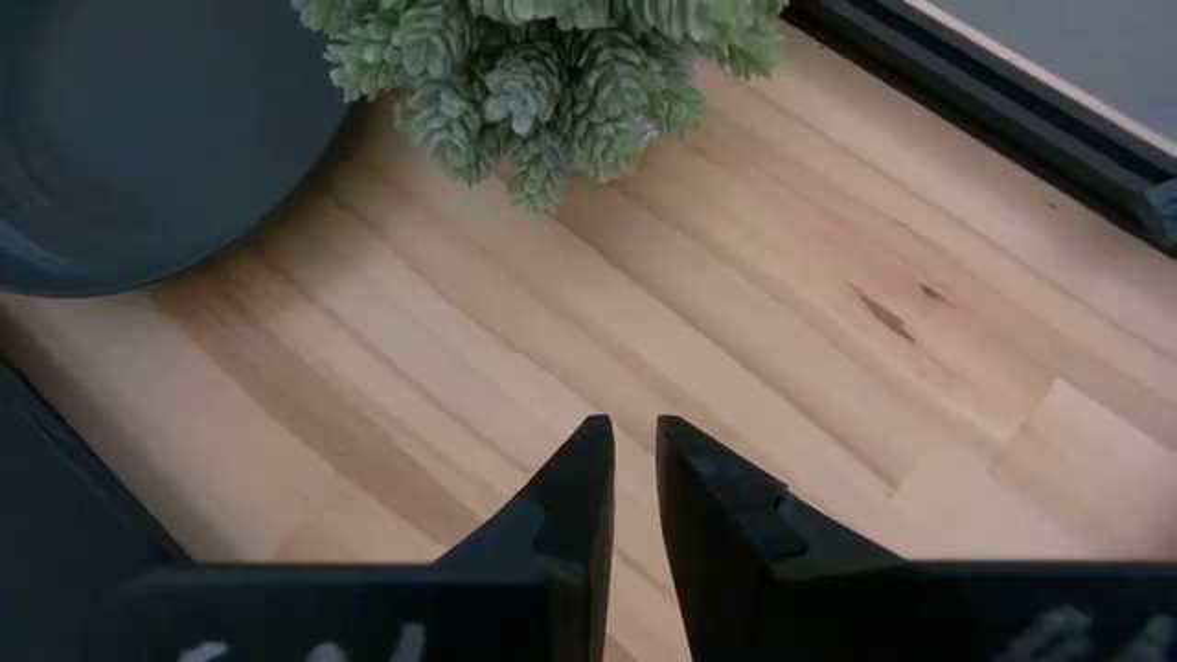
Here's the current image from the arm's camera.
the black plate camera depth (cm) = 29
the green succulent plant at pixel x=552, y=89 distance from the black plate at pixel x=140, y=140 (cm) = 25
